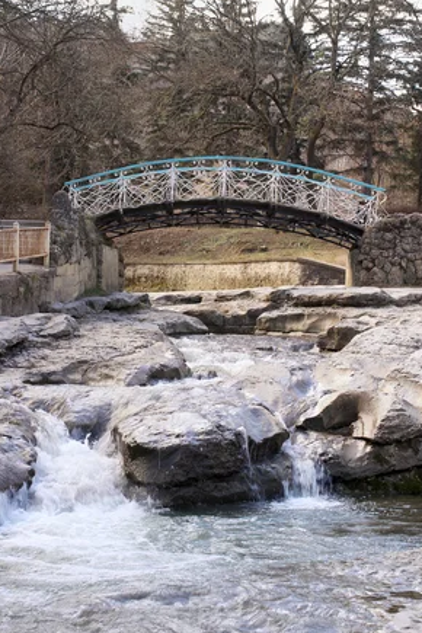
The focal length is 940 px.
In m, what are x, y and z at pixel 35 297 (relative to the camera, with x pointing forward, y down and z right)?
(17.45, -0.35, -3.27)

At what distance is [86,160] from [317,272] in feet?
34.8

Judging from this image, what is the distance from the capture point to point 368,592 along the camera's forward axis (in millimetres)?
5979

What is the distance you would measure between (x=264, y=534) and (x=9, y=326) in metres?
7.01

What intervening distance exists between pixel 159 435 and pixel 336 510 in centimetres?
189

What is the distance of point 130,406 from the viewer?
10244mm

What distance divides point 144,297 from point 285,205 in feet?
20.2

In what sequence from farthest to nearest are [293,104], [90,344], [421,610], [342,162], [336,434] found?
[342,162] > [293,104] > [90,344] > [336,434] > [421,610]

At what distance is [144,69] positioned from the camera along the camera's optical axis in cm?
4509

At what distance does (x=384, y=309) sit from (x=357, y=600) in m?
13.9

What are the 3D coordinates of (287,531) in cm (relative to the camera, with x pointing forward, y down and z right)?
(811, 188, 67)

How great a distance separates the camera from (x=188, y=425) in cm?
927

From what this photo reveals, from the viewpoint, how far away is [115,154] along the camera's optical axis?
3964cm

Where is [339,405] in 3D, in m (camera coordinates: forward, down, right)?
(10.76, 1.02, 1.48)

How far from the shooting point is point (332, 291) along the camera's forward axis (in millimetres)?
20582

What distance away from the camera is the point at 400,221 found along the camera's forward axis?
26.6 metres

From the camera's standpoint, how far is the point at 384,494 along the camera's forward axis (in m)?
9.84

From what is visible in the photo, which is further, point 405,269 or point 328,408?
point 405,269

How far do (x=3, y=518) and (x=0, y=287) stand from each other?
7900mm

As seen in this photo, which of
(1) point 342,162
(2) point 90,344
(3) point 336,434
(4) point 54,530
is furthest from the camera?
(1) point 342,162

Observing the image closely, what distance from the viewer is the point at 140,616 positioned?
5.63 meters

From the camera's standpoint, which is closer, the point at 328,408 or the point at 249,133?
the point at 328,408

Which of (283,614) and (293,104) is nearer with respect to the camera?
(283,614)
